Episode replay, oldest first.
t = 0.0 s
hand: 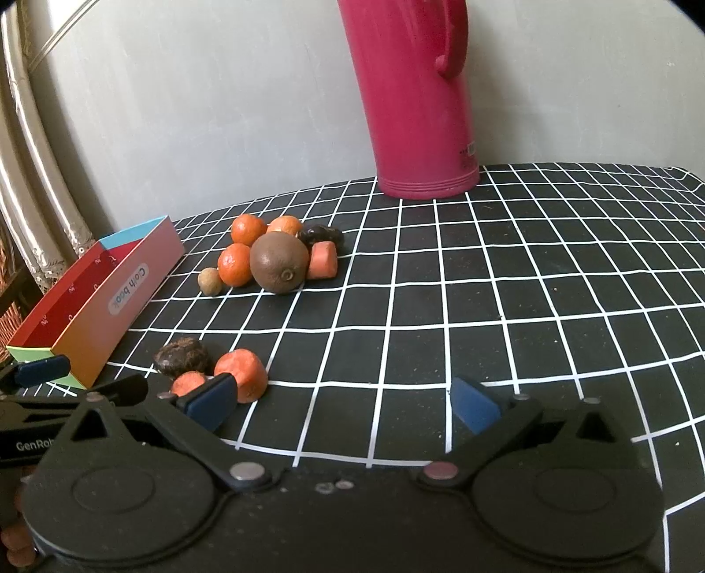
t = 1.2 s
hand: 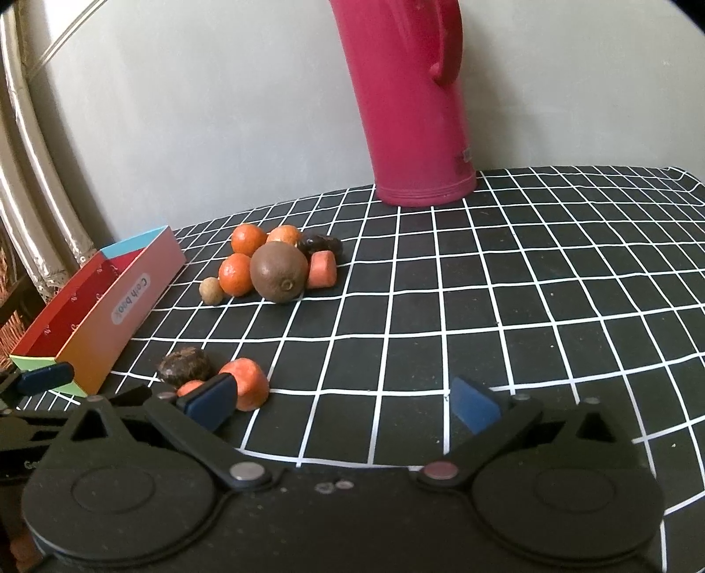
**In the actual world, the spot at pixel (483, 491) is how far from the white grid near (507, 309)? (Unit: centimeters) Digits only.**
19.2

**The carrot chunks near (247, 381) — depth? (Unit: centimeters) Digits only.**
19.1

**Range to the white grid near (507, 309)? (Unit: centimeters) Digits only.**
21.4

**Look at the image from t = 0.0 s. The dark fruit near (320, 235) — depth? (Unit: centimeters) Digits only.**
28.1

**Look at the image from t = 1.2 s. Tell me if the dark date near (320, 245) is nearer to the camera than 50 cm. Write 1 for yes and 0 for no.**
1

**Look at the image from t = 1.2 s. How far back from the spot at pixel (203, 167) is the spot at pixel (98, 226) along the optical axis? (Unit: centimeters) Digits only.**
11.7

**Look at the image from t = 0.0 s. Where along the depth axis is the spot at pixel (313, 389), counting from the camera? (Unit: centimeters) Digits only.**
19.6

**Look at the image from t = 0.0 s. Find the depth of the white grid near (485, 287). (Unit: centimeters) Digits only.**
22.9

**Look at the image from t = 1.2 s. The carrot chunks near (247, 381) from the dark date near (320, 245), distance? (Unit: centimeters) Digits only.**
14.2

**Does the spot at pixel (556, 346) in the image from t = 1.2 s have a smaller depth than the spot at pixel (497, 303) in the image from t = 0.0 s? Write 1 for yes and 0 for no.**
1

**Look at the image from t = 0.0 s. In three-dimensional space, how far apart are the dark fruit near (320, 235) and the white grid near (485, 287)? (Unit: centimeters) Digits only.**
14.4

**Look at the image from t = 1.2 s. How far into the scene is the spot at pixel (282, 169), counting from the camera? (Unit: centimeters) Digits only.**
49.8

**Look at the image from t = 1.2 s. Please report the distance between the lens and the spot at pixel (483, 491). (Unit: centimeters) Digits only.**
4.7

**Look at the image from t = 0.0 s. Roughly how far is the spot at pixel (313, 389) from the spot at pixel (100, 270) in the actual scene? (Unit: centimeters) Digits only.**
43.5

